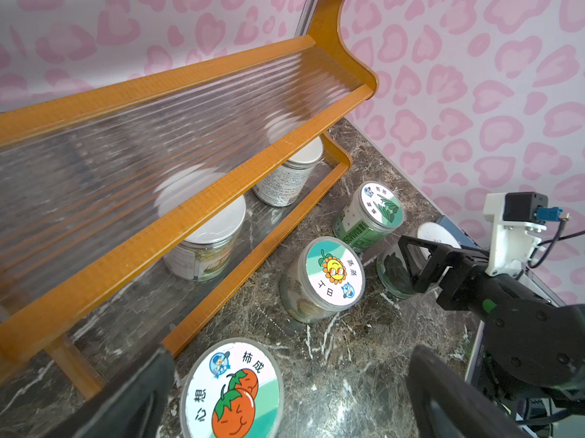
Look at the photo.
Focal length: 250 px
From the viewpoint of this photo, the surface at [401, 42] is 57.0 centimeters away.
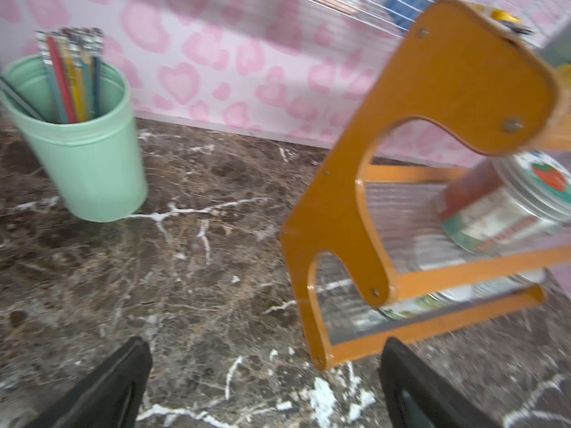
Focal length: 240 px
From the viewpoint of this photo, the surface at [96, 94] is 23.0 centimeters away.
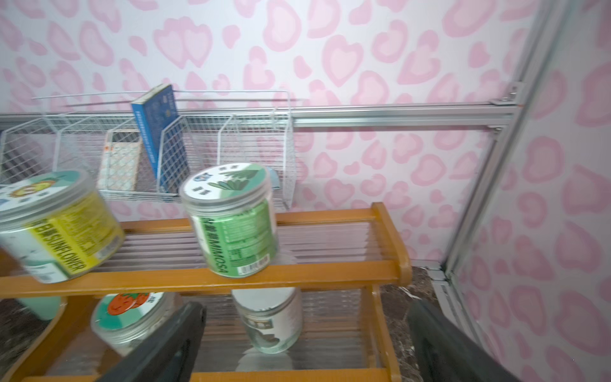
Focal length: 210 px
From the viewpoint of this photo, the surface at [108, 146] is 45.2 centimeters away.
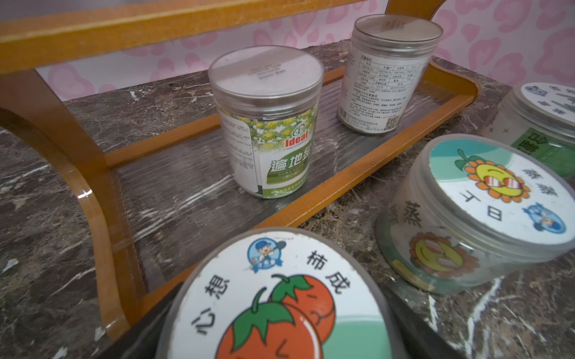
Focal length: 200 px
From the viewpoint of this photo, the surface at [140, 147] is 23.6 centimeters away.
